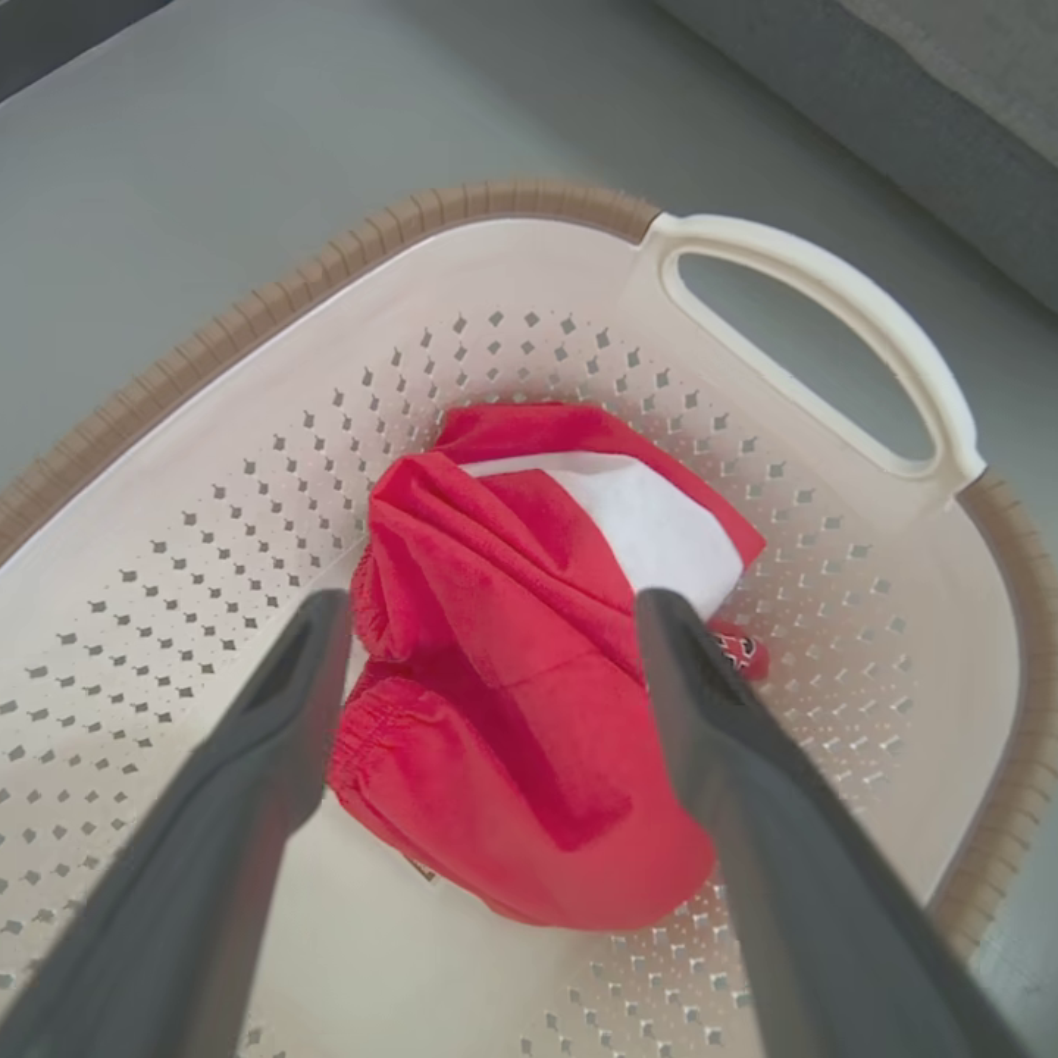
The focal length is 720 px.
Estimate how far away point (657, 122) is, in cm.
45.0
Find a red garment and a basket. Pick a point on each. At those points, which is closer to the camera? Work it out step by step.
Red garment: at (512, 707), depth ≈ 22.9 cm
Basket: at (56, 487), depth ≈ 17.9 cm
Compare the depths: 17.9 < 22.9
Closer to the camera: basket
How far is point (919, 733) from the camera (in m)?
0.203
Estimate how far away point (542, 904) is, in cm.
22.2
